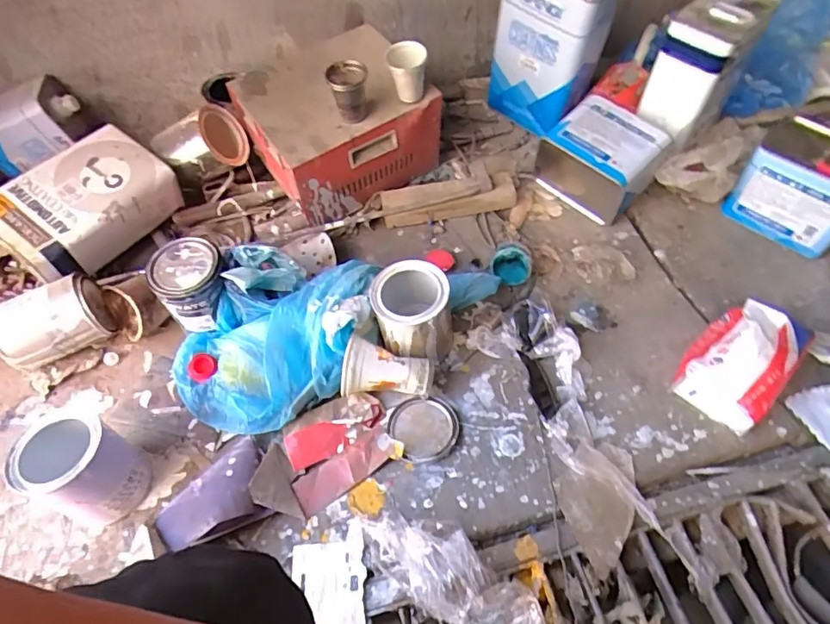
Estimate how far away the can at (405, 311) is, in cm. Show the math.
Opposite edges: (411, 259), (411, 356)
Physical size ≈ 14.5 cm
Size in the image = 356 - 259 = 97 px
Focal length ≈ 500 px
Distance = focal length × physical size / size in the image = 500 × 14.5 / 97 = 74.7 cm
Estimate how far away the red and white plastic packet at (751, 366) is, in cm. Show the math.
Opposite edges: (781, 310), (706, 415)
Physical size ≈ 17.8 cm
Size in the image = √((781 - 706)² + (415 - 310)²) = 129 px
Distance = focal length × physical size / size in the image = 500 × 17.8 / 129 = 69.0 cm
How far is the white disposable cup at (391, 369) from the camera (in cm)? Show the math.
Opposite edges: (341, 368), (433, 368)
Physical size ≈ 13.1 cm
Size in the image = 433 - 341 = 92 px
Distance = focal length × physical size / size in the image = 500 × 13.1 / 92 = 71.2 cm
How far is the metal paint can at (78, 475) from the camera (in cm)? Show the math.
Opposite edges: (21, 436), (145, 497)
Physical size ≈ 17.7 cm
Size in the image = √((145 - 21)² + (497 - 436)²) = 138 px
Distance = focal length × physical size / size in the image = 500 × 17.7 / 138 = 64.1 cm
